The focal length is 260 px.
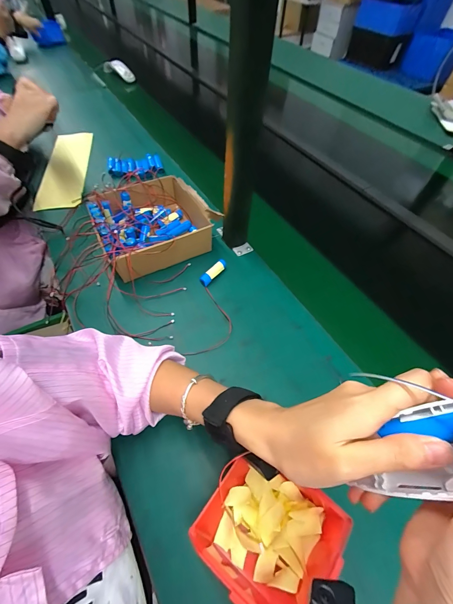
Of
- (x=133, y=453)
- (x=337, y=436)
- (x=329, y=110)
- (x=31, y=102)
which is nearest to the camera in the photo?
(x=337, y=436)

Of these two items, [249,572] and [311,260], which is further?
[311,260]

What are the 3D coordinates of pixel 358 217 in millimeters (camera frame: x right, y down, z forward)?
(533, -342, 1070)

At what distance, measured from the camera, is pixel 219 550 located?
306 mm

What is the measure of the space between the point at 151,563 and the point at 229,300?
0.381 m

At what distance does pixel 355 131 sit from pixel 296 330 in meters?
1.474

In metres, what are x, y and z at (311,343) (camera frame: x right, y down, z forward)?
(0.154, 0.076, 0.479)

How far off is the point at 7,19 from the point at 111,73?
1.337 ft

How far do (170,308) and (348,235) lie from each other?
937 millimetres

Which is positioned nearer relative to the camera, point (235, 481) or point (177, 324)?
point (235, 481)

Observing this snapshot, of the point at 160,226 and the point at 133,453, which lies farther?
the point at 160,226

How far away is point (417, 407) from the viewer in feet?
0.548

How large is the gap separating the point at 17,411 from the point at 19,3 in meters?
2.089

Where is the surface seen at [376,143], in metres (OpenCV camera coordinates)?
(0.805, -0.849, 1.415)

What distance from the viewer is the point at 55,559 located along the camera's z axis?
18.5cm

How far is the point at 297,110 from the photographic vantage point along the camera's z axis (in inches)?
56.83

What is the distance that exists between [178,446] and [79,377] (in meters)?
0.197

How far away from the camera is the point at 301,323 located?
0.513 meters

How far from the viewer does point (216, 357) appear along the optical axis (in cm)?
45.1

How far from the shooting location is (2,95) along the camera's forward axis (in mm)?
663

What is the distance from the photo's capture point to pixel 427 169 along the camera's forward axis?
1296 mm

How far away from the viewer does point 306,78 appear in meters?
1.251

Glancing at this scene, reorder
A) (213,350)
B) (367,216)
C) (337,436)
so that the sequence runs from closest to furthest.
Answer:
1. (337,436)
2. (213,350)
3. (367,216)
